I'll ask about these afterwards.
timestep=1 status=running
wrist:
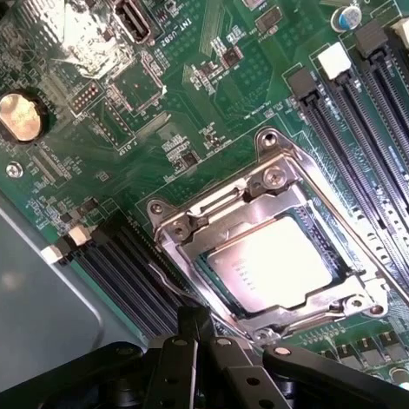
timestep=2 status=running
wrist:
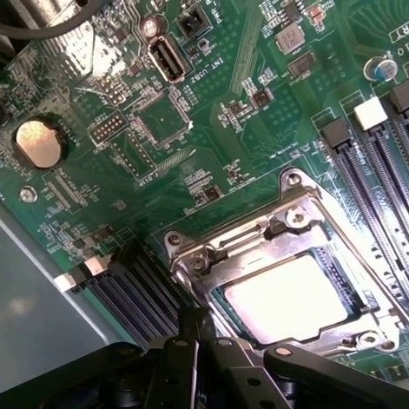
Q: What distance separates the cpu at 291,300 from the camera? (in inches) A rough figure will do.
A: 6
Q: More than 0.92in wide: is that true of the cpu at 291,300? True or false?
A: true
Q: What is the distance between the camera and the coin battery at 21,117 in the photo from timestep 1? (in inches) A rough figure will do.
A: 6
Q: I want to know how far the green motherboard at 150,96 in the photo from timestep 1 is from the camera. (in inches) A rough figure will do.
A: 5
